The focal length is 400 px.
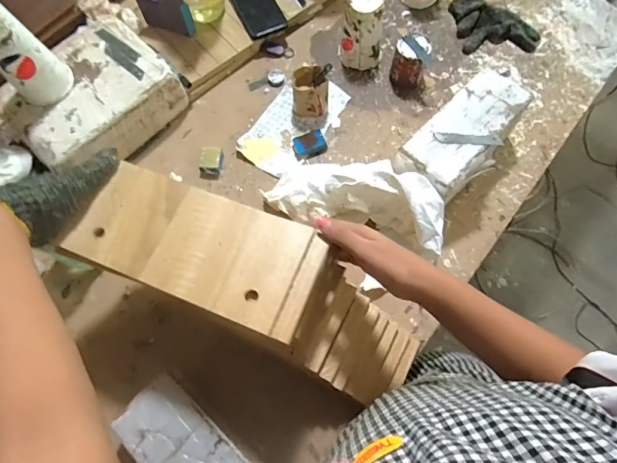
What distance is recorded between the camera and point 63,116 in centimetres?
64.8

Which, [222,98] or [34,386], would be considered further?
[222,98]

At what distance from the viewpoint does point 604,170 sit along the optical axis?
1633 mm

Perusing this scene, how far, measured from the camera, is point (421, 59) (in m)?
0.715

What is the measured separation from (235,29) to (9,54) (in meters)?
0.395

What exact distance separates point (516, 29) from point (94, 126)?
827mm

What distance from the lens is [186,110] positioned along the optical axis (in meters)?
0.773

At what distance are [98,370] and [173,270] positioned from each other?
0.302 m

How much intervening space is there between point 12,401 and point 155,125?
0.550 m

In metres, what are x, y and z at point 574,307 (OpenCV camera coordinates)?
(0.975, 0.277, 1.458)

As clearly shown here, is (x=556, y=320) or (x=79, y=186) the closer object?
(x=79, y=186)

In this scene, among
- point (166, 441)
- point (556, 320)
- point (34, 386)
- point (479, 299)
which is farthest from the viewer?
point (556, 320)

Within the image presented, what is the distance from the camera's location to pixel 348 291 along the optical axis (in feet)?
1.722

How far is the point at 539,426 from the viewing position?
26.6 cm

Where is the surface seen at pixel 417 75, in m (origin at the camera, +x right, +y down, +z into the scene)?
(0.206, -0.294, 0.751)

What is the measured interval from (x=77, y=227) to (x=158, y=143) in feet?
1.132

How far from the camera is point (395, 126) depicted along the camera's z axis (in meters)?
0.750

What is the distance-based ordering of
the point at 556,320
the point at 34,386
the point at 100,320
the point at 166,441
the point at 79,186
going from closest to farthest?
the point at 34,386
the point at 79,186
the point at 166,441
the point at 100,320
the point at 556,320

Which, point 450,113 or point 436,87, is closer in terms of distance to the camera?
point 450,113

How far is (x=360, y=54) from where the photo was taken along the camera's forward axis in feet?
2.535

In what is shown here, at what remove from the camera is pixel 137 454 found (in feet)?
1.669

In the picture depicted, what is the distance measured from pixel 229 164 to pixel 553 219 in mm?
1424

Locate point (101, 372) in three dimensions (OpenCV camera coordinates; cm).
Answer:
(-31.3, 21.3, 60.0)
